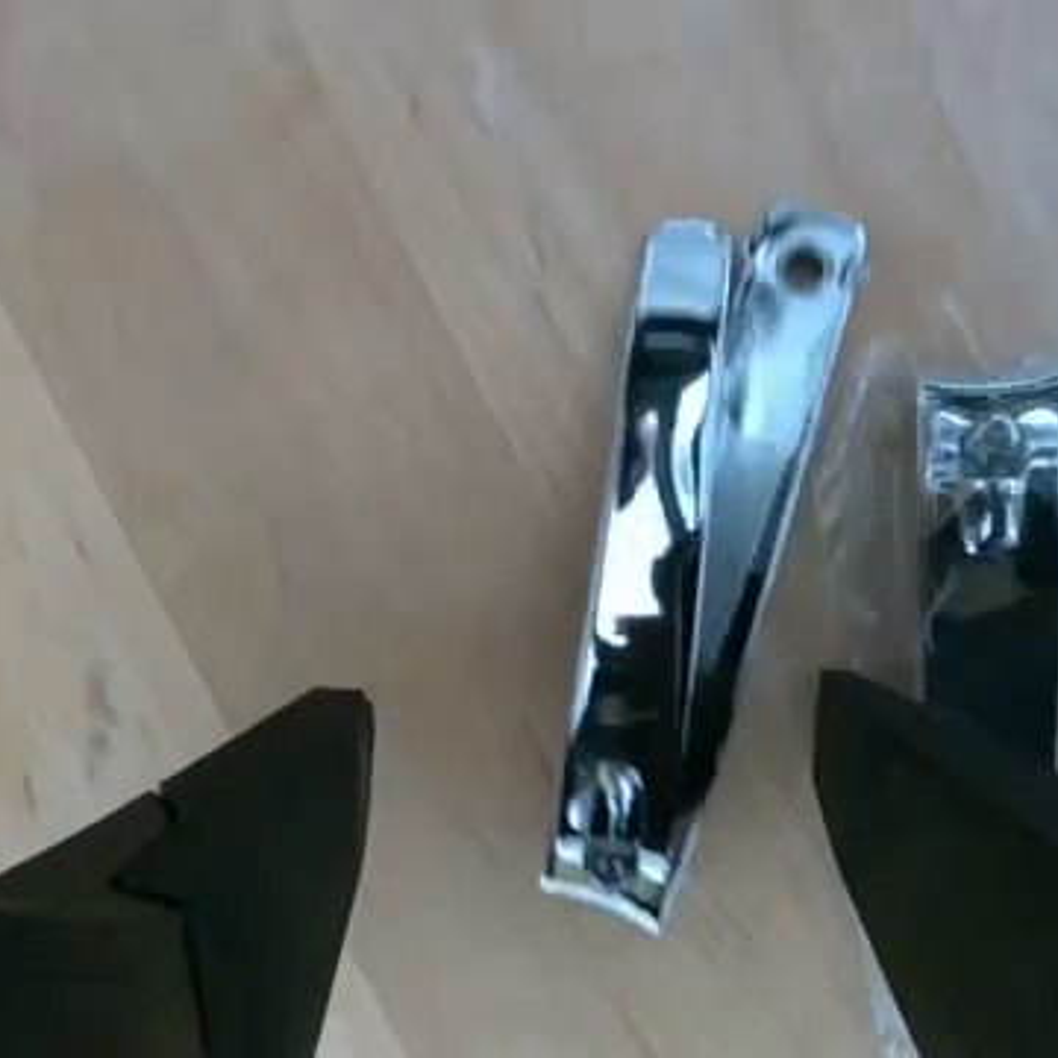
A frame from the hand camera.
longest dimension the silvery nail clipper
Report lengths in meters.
0.077
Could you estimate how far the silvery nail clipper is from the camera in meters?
0.101
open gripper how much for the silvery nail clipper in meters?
0.019
